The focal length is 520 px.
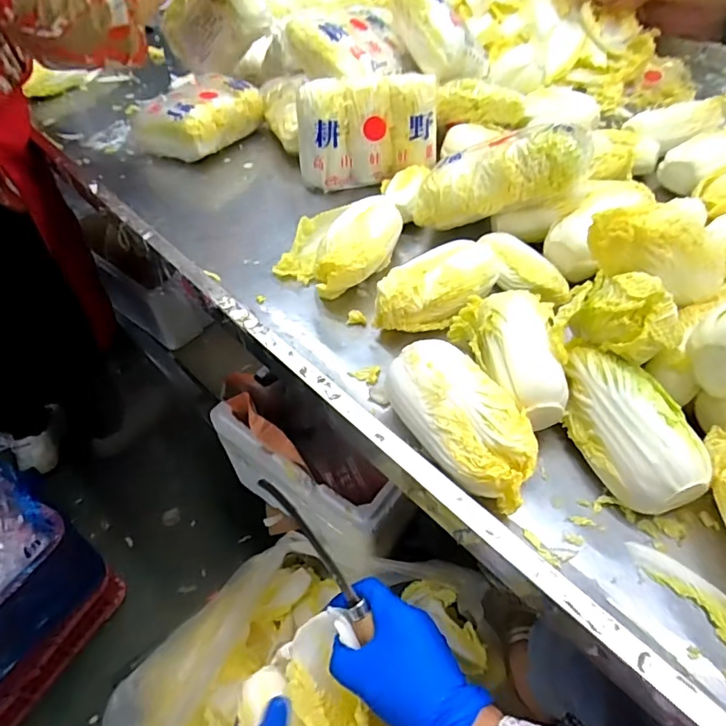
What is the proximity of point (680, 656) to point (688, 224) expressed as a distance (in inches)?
13.10

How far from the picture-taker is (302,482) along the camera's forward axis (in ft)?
2.65

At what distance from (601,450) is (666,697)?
0.544ft

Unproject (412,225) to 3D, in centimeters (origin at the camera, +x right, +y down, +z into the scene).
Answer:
(6.3, -17.6, 66.3)

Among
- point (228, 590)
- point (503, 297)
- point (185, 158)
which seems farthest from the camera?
point (228, 590)

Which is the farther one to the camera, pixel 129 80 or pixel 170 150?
pixel 129 80

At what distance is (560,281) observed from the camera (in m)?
0.55

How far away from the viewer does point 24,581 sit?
2.840 ft

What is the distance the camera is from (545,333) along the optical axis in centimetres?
44.0

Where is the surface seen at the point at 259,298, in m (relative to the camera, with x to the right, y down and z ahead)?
(-0.117, -0.072, 0.581)

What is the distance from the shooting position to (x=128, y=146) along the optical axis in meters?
0.83

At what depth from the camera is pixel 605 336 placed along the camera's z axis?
16.96 inches

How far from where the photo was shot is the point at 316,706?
1.315 feet

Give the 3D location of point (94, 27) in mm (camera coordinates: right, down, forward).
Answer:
(-325, -407, 626)

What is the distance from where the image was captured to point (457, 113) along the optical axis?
74.5cm

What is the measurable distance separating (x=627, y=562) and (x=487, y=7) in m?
1.18

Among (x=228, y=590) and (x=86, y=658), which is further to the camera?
(x=86, y=658)

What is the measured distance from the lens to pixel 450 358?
43.0cm

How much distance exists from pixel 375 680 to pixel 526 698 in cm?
53.5

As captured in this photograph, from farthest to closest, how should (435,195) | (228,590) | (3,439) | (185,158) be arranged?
1. (3,439)
2. (228,590)
3. (185,158)
4. (435,195)

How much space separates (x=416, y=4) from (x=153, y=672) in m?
1.07

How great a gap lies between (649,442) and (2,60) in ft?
3.03

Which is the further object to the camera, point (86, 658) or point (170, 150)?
point (86, 658)
